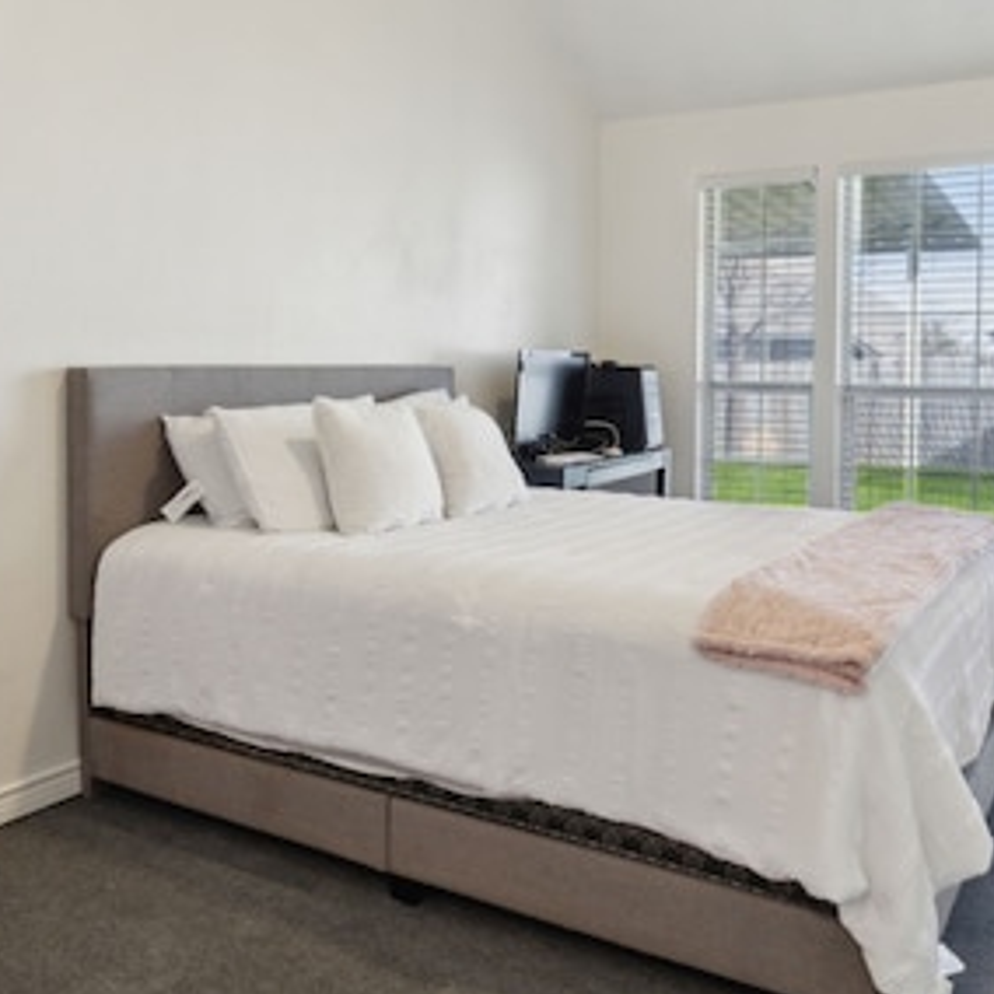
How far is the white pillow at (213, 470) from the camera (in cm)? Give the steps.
Edge pixels: (184, 415), (226, 527)
Actual size ≈ 32.9 cm
Size in pixels = √((226 − 184)² + (527 − 415)²) = 120 px
Focal length ≈ 1060 px
Distance = focal length × actual size / size in pixels = 1060 × 32.9 / 120 = 290.6 cm
